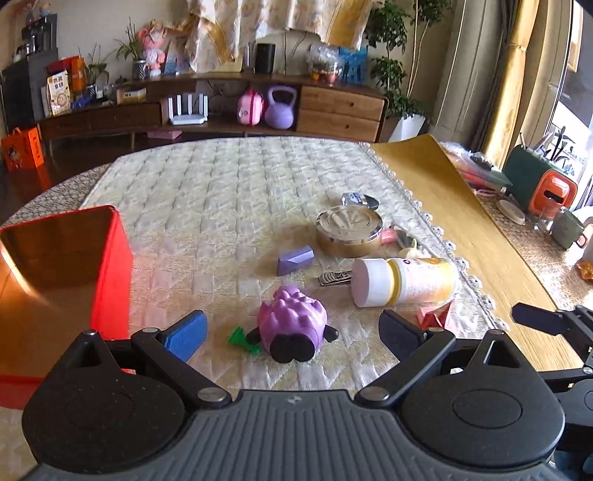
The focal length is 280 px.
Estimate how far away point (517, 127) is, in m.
1.151
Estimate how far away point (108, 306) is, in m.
0.168
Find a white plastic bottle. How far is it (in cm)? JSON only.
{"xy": [404, 281], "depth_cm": 23.2}
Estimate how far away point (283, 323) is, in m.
0.186
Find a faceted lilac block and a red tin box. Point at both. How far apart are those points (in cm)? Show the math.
Faceted lilac block: pixel (295, 260), depth ~ 26.8 cm
Red tin box: pixel (111, 266), depth ~ 19.2 cm
Offset across the image ~ 15.1 cm
Depth offset = 26.8 - 19.2 = 7.6 cm
Distance = sqrt(offset across the image**2 + depth offset**2) = sqrt(15.1**2 + 7.6**2) = 16.9 cm
